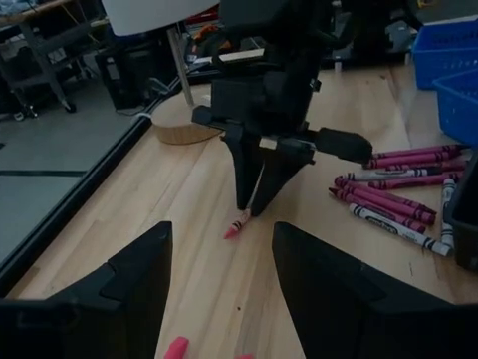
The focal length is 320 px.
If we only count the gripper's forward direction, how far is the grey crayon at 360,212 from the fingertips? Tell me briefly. Around 6.8 inches to go.
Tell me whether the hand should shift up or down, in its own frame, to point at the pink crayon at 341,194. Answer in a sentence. You'd move down.
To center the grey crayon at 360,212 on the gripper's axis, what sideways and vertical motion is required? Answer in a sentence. Move 5.5 inches right and 2.8 inches down.
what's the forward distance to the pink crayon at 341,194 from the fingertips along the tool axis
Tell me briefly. About 7.9 inches along the axis.
